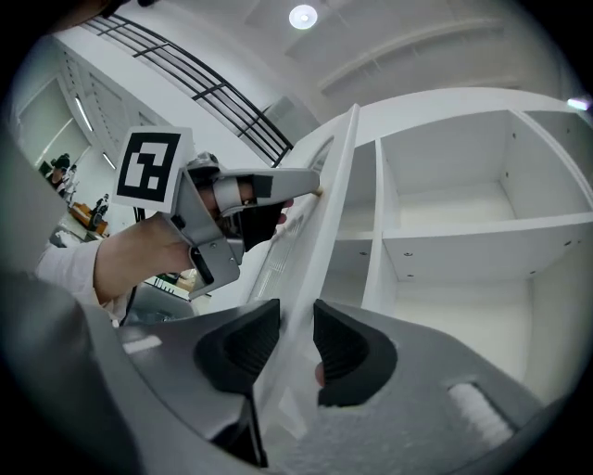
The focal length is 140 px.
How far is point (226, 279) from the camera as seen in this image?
128 mm

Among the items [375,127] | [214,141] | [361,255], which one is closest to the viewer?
[361,255]

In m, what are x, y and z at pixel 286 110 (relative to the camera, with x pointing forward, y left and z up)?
(2.658, 0.240, 2.939)

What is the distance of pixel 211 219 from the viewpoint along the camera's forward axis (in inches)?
3.86

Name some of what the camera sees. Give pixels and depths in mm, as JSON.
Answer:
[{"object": "white louvred cabinet door", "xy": [319, 223], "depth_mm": 140}]

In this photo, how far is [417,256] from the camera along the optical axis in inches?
7.49

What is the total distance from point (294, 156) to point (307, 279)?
1.88m

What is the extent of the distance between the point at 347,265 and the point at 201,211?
0.32 metres

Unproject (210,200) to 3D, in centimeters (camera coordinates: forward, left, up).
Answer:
(10.4, 7.1, 2.9)

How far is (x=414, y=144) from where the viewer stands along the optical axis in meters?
0.27

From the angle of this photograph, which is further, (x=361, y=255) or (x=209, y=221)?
(x=361, y=255)

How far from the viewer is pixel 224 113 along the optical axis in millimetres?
1624

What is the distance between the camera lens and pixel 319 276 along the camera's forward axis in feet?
0.40

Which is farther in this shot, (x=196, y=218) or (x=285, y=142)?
(x=285, y=142)

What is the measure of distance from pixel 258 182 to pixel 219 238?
0.194 ft

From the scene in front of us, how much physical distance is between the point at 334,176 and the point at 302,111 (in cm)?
369.4

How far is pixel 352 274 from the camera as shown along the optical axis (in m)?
0.38

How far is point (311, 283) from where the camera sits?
0.12 m
